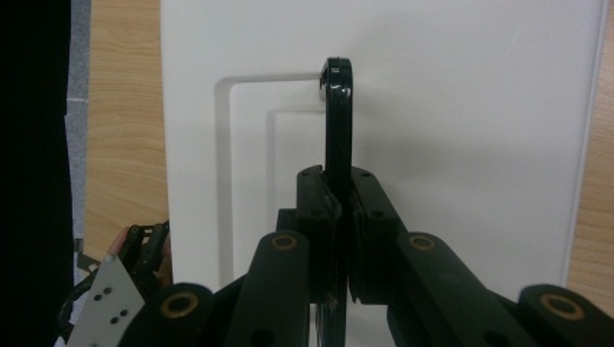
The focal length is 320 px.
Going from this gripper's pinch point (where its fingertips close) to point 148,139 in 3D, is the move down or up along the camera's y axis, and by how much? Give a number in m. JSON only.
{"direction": "up", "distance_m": 0.045}

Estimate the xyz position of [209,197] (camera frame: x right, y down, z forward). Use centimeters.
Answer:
(-5.7, 1.4, 18.4)

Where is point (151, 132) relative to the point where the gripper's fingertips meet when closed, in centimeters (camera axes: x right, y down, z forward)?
(-18.5, -5.3, 24.4)

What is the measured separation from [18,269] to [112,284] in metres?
1.087

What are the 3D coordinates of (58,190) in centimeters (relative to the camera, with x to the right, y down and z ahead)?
(-86.7, 6.0, 109.2)

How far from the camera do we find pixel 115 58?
14.23 inches

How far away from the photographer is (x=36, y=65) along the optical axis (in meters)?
0.976

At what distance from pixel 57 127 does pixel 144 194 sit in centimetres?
96.8

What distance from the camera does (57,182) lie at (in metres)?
1.083

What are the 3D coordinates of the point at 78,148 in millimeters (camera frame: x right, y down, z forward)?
(-832, -91, 1142)

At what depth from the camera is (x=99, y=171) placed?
39.0 centimetres

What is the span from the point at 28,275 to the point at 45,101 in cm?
56.9

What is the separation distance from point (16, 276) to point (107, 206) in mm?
941

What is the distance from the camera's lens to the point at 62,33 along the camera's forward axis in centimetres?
102.9

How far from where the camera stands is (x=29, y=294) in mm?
1026

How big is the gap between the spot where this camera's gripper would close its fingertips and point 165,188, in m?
0.299

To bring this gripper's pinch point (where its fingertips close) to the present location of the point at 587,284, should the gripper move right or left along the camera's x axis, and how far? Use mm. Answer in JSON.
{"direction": "right", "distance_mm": 204}

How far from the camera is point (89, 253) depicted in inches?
16.24

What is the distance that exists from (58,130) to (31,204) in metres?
0.257

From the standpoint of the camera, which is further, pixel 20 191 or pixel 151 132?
pixel 20 191

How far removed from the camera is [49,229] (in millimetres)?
1075

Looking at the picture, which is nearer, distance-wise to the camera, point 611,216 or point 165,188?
point 611,216

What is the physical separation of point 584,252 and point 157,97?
0.418 metres

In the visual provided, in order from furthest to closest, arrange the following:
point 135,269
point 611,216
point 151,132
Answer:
point 151,132
point 135,269
point 611,216

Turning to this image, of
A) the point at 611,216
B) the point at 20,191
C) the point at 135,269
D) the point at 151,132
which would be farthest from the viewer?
the point at 20,191

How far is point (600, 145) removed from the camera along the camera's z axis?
0.225 m

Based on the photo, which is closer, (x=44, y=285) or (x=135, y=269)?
(x=135, y=269)
